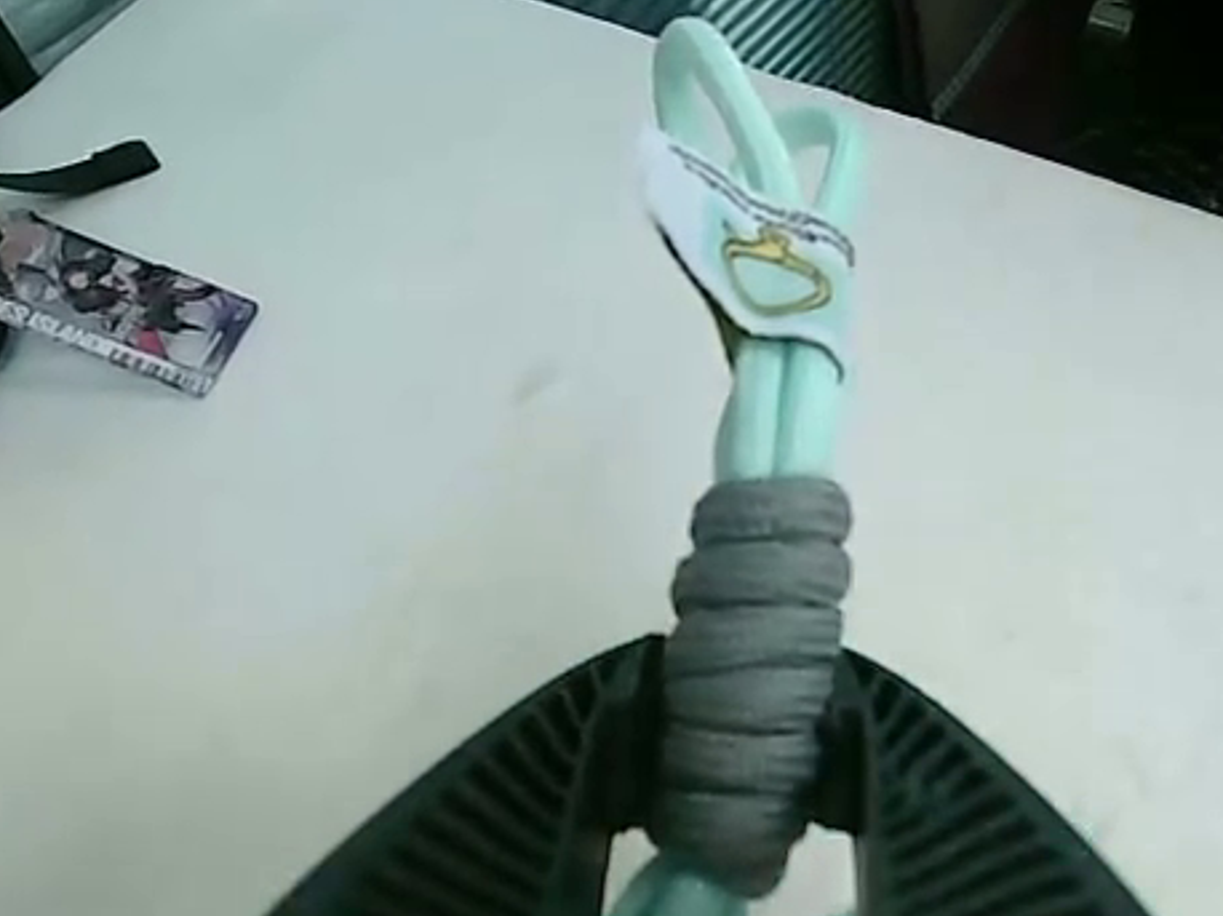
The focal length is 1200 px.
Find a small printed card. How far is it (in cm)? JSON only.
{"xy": [113, 300], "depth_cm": 45.0}
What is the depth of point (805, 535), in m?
0.134
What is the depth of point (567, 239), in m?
0.481
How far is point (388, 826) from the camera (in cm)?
10.1
